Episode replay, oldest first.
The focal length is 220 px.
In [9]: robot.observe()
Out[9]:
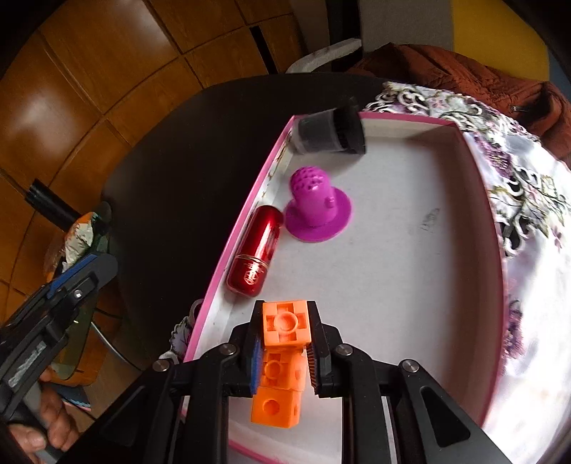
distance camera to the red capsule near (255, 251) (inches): 6
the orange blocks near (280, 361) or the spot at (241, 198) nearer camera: orange blocks near (280, 361)
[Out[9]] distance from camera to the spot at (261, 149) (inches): 10
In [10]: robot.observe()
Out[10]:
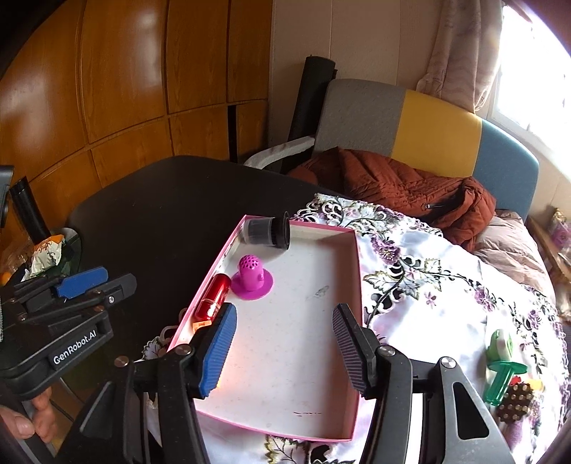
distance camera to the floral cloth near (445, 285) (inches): 12
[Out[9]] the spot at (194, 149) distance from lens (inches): 13
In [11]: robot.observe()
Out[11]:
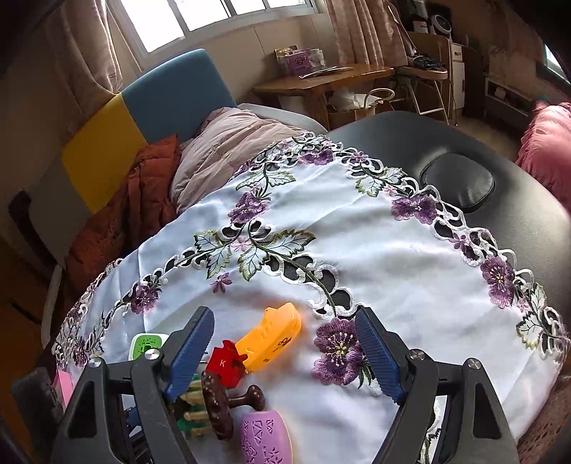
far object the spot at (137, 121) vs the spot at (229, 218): spot at (137, 121)
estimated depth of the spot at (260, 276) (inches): 9
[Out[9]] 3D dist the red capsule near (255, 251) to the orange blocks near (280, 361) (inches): 3
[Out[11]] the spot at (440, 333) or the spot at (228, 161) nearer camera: spot at (440, 333)
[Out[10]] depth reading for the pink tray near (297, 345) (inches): 9
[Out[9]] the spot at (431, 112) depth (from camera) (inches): 8
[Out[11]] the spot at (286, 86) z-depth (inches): 28
